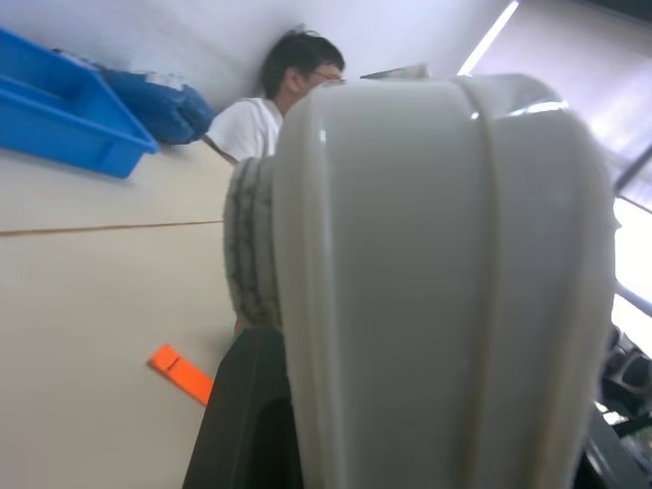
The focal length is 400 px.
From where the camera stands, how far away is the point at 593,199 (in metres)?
0.048

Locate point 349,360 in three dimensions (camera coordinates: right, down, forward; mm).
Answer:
(3, 14, 50)

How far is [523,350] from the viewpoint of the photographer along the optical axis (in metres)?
0.051

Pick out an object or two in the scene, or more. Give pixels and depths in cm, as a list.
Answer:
- white box [438,286]: 4.8 cm

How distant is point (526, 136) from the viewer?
4.9cm

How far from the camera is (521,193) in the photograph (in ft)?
0.154

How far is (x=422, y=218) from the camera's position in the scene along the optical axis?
48mm

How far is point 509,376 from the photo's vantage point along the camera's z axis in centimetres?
5.1

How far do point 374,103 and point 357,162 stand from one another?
0.011 m

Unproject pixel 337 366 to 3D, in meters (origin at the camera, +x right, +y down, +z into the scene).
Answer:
(0.001, 0.015, 0.050)

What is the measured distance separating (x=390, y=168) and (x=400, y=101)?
12 millimetres

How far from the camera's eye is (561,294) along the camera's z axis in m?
0.049

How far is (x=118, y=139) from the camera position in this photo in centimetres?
46.5
